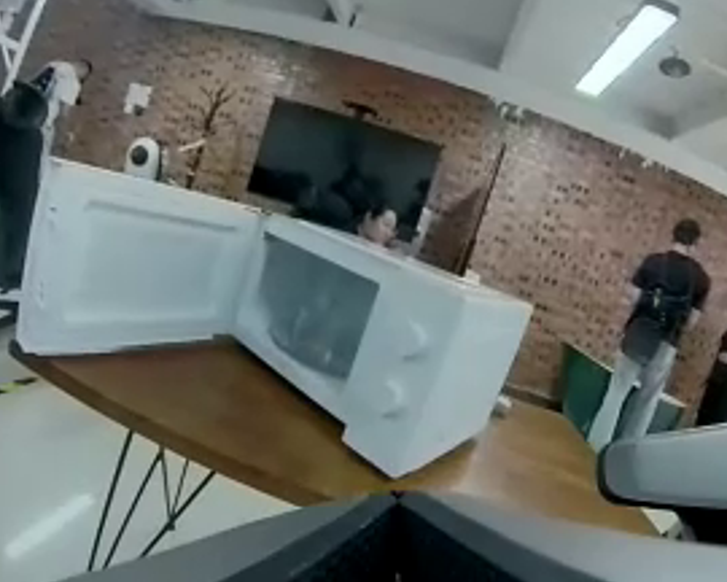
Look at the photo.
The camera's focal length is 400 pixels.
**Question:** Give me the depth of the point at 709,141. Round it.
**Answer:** 285cm

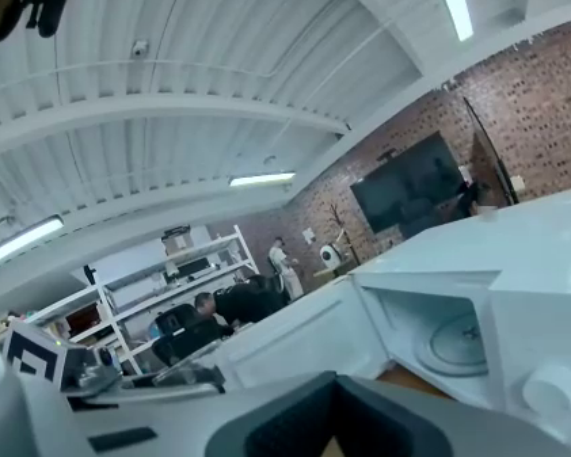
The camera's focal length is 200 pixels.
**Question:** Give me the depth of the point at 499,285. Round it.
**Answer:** 8cm

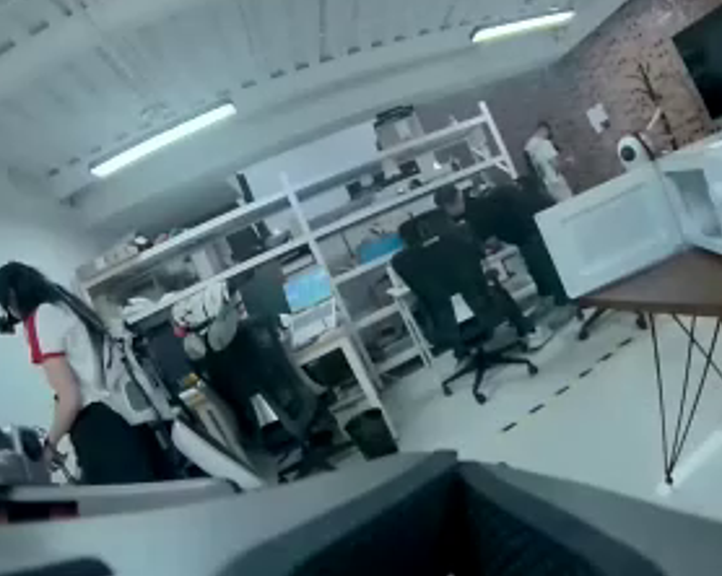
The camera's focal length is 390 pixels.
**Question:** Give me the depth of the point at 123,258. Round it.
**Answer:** 310cm

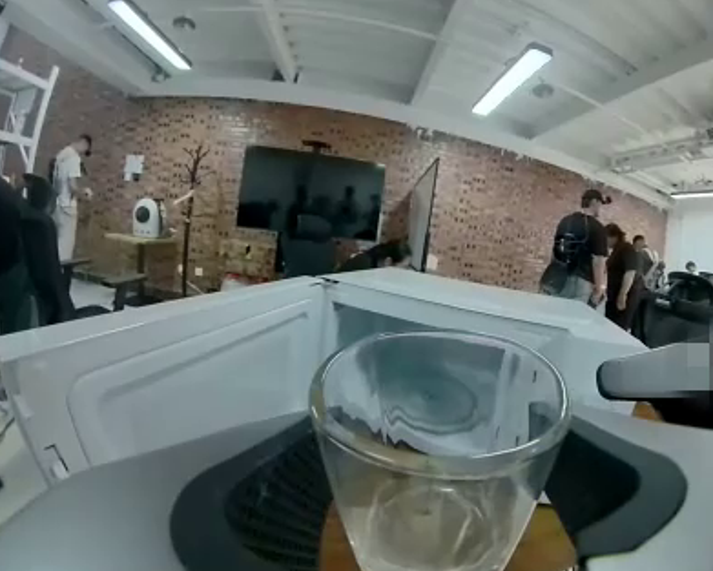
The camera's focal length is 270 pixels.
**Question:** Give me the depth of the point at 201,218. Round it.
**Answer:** 311cm

